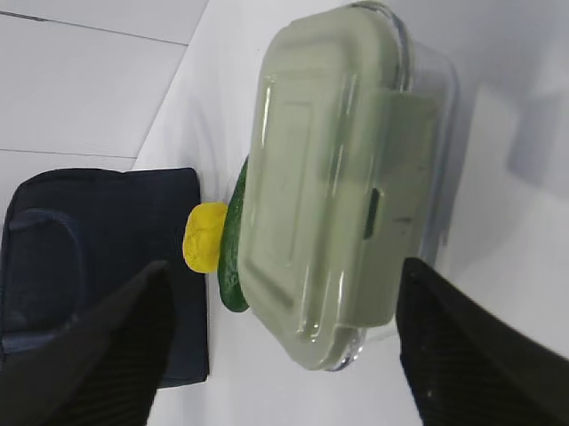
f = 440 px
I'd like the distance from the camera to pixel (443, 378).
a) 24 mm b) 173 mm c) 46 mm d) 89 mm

d)

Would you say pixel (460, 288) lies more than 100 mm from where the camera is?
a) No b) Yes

b)

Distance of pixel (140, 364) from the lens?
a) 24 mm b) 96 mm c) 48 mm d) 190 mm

b)

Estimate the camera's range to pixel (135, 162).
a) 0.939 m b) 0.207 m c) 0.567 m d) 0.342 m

a)

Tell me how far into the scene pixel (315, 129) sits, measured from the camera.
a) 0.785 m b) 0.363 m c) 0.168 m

c)

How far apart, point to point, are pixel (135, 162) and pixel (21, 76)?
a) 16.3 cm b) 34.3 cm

b)

